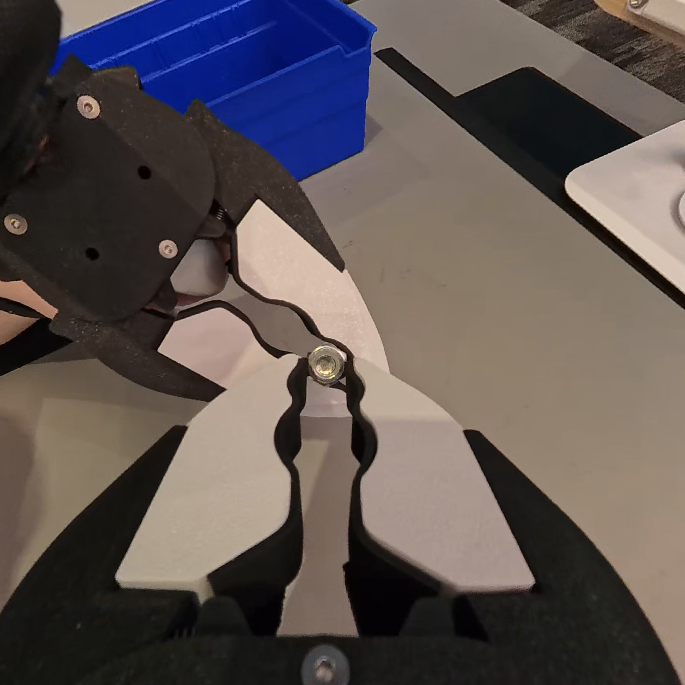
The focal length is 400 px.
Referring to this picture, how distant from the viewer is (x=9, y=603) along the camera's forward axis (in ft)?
0.173

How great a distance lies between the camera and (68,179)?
4.92 inches

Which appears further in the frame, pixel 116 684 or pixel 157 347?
pixel 157 347

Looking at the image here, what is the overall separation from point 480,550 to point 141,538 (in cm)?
5.7

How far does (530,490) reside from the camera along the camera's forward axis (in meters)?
0.077

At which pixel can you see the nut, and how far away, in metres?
(326, 362), 0.140 metres

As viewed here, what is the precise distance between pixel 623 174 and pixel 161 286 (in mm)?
411

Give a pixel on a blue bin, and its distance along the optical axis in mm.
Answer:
[244, 63], 507 mm

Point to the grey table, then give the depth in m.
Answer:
[523, 353], 0.299 m

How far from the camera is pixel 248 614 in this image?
219 mm

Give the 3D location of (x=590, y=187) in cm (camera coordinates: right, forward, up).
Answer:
(21.4, 37.8, 13.0)

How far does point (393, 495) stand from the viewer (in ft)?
0.243

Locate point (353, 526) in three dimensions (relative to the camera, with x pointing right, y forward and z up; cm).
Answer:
(0.2, 6.9, -3.4)

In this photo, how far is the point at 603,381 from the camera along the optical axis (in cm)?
28.1

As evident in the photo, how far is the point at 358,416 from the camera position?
9.8 centimetres

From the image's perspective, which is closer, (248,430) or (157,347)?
(248,430)

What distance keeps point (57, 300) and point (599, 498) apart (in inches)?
11.53

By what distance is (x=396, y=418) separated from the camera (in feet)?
0.315

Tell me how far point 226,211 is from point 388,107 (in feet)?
1.337

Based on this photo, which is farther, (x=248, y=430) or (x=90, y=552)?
(x=248, y=430)
